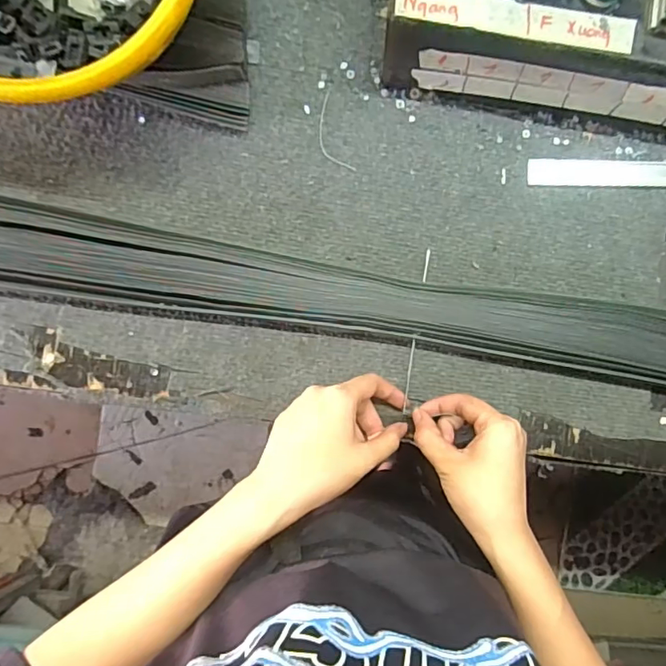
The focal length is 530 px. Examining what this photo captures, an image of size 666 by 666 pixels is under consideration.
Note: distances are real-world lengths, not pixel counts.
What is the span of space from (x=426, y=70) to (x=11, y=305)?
1.221 feet

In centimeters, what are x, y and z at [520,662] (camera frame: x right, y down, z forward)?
(9.1, 16.0, 23.0)

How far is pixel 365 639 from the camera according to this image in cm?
24.9

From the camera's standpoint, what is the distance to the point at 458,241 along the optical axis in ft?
1.474

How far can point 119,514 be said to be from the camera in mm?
1456

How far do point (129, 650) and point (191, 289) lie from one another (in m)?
0.255

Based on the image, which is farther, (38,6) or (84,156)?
(84,156)

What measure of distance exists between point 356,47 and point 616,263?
0.283 metres

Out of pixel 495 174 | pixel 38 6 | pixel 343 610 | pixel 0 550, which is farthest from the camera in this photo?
pixel 0 550

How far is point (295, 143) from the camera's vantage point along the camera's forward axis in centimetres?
46.2

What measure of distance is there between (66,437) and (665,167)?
149.6cm

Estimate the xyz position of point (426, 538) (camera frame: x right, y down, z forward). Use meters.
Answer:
(0.073, 0.159, 0.387)

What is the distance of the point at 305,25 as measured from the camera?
18.52 inches

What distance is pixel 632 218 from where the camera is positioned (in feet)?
1.468

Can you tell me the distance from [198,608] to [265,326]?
214 millimetres

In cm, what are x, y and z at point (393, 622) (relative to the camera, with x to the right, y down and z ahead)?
(3.3, 15.7, 26.8)

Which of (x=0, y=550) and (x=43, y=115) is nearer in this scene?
(x=43, y=115)

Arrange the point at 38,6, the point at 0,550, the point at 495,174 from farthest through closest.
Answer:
the point at 0,550 → the point at 495,174 → the point at 38,6

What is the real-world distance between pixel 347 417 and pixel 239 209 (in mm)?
198

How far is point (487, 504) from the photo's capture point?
351mm

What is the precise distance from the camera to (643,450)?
0.427m

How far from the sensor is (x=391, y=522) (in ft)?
1.282

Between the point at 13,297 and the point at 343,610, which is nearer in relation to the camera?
the point at 343,610
